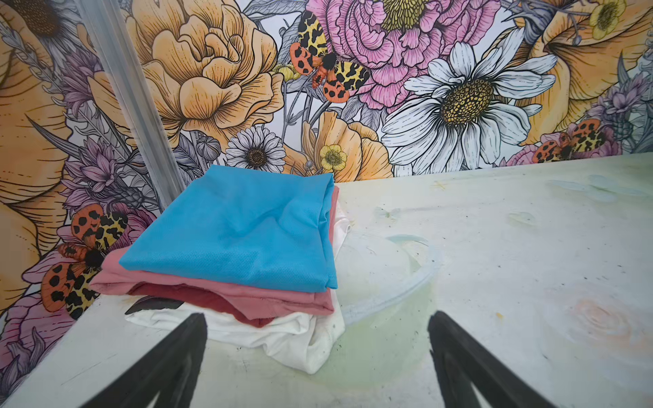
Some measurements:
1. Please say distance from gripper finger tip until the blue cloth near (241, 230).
6.2 inches
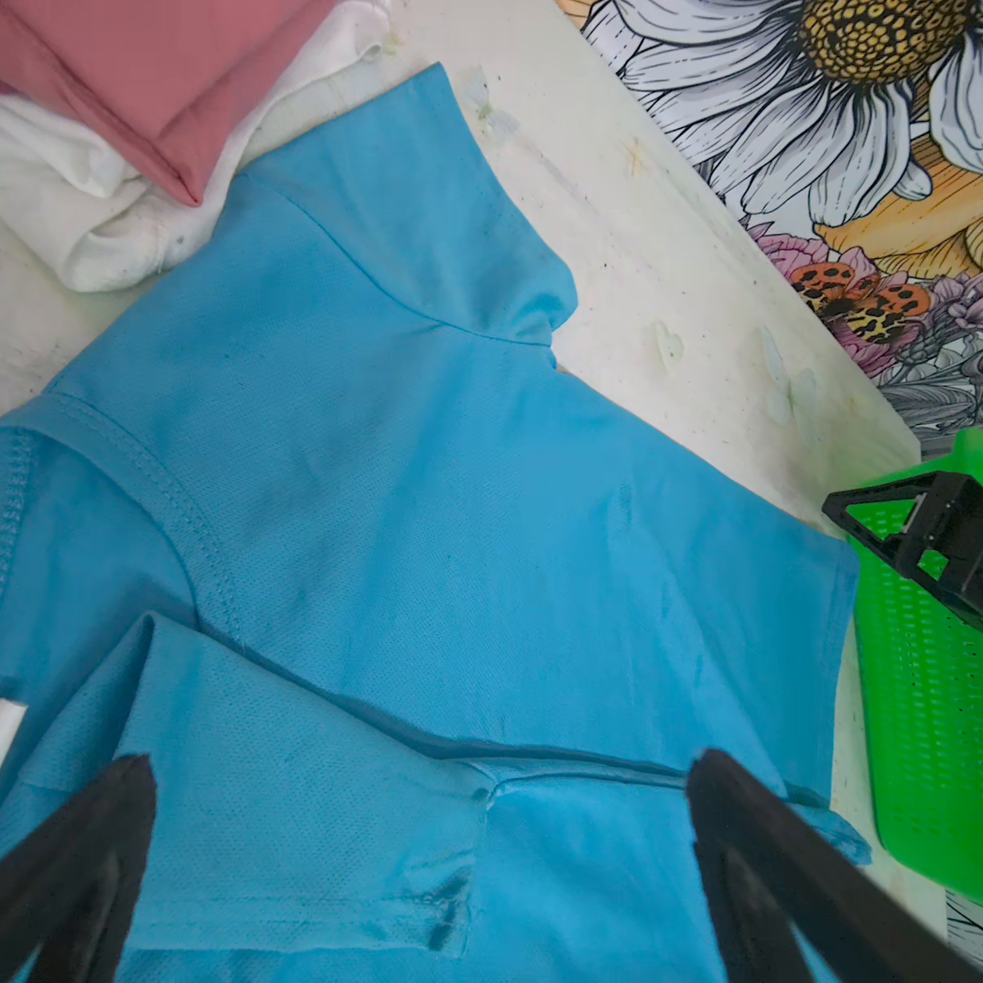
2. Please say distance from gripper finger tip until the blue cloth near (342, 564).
5.5 inches
